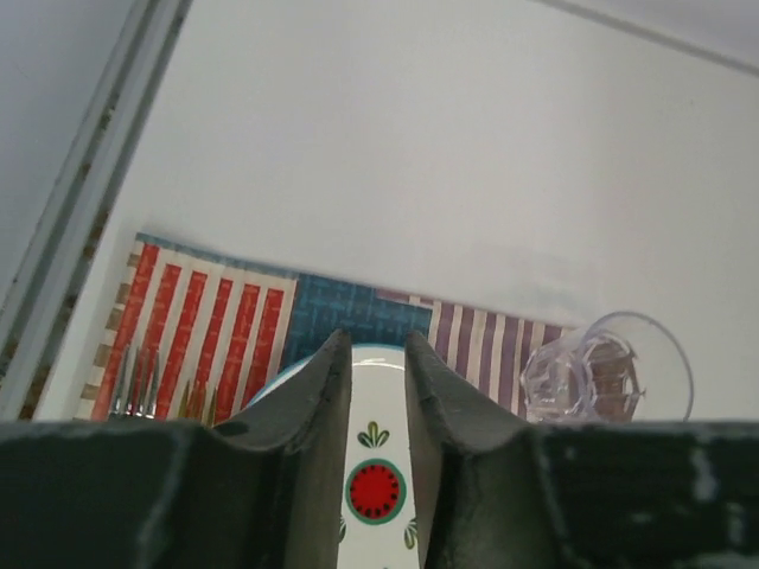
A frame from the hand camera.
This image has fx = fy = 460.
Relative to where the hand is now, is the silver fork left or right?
left
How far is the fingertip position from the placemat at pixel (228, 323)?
0.210 metres
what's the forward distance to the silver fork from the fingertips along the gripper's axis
0.057 metres
